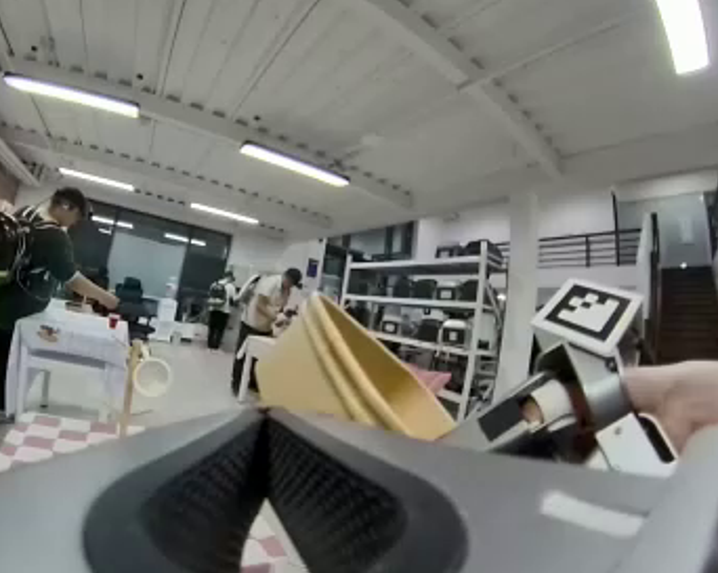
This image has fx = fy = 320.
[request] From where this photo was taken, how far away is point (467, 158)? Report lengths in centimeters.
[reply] 322.9 centimeters
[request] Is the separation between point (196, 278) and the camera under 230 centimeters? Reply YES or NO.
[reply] NO
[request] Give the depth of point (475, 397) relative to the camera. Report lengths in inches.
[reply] 120.5 inches
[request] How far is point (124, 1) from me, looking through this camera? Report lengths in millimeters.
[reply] 1182 millimeters
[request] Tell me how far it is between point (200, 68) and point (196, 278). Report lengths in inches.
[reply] 143.9 inches
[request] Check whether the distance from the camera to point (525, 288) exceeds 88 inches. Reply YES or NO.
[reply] YES
